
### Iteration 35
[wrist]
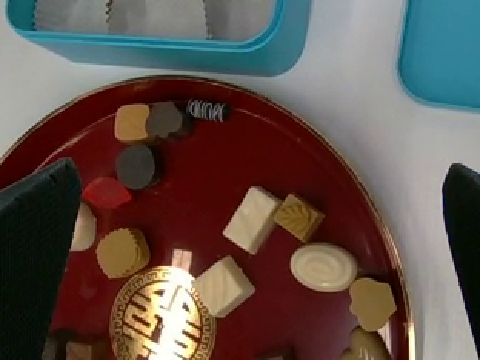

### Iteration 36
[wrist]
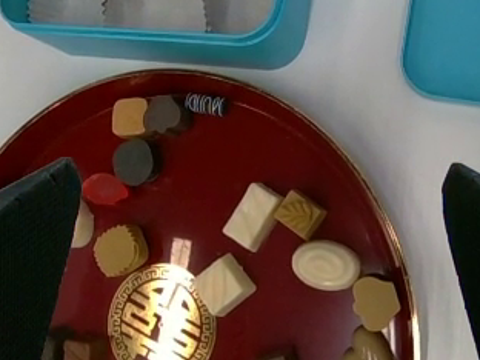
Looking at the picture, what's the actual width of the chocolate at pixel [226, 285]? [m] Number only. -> 0.027
